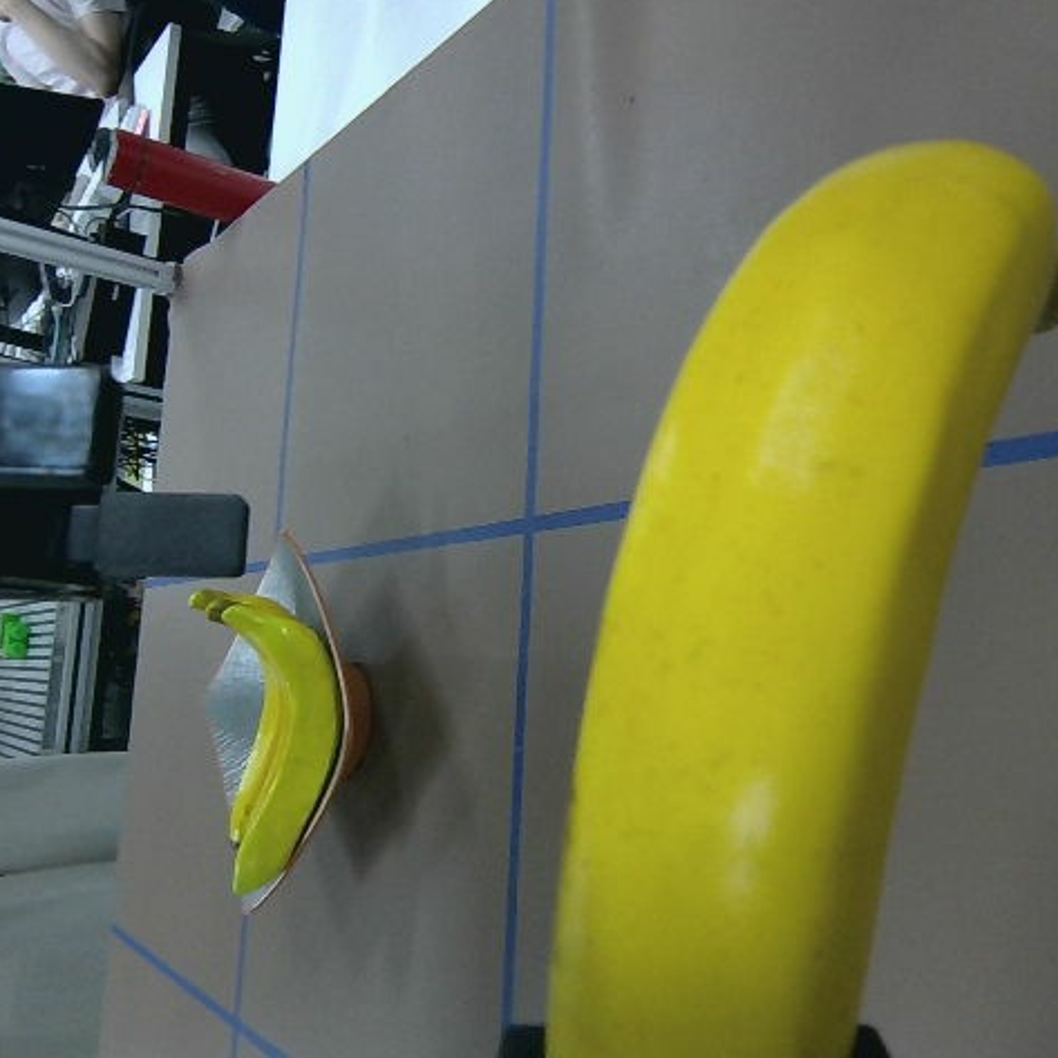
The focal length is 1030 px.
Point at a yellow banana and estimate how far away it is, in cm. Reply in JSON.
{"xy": [815, 455], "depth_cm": 9.6}
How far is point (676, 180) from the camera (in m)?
0.57
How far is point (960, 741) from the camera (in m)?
0.40
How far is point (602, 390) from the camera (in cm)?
60.0
